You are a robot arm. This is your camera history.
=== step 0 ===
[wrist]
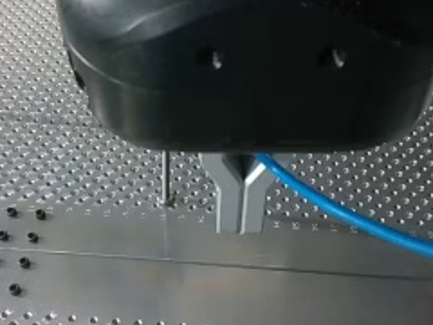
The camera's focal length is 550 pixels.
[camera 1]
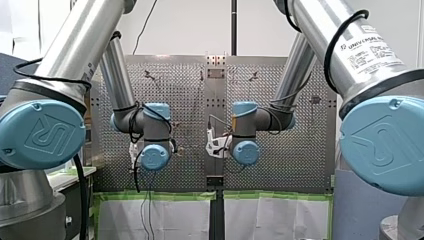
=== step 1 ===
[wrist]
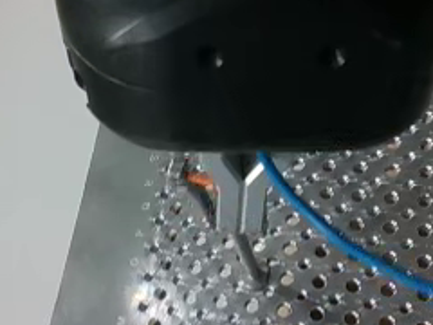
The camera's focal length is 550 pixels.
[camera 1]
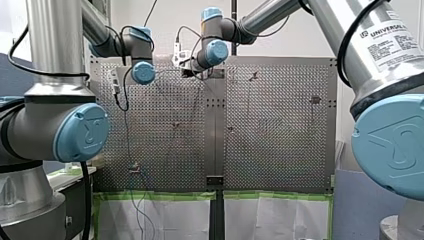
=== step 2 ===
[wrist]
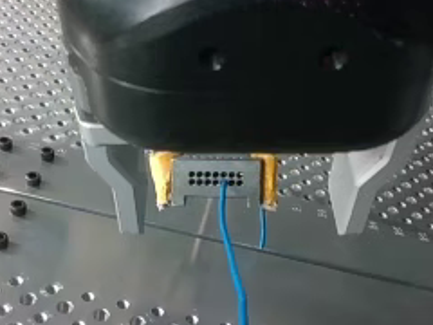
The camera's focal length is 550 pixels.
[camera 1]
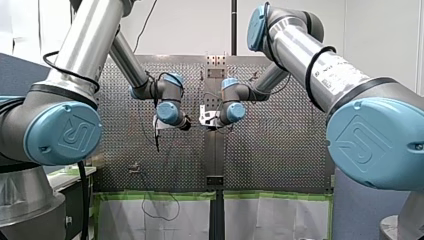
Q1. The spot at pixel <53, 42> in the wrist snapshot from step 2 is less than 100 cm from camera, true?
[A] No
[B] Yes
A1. B

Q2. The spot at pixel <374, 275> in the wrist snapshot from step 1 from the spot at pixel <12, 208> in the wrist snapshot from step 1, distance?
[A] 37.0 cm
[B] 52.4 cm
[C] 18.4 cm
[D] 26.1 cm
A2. D

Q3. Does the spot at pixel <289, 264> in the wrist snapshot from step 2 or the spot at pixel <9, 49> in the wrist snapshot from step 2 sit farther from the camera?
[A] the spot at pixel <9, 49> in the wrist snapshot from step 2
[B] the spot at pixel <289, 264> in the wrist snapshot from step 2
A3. A

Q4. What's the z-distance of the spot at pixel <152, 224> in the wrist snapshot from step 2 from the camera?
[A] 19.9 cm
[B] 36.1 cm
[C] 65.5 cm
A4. B

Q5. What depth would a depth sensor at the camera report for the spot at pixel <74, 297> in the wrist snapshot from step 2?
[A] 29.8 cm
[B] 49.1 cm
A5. A

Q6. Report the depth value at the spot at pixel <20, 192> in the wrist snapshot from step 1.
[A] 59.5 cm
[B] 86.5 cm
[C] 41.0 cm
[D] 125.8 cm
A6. C

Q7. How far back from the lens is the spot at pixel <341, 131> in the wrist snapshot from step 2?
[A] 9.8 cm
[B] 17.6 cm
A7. A

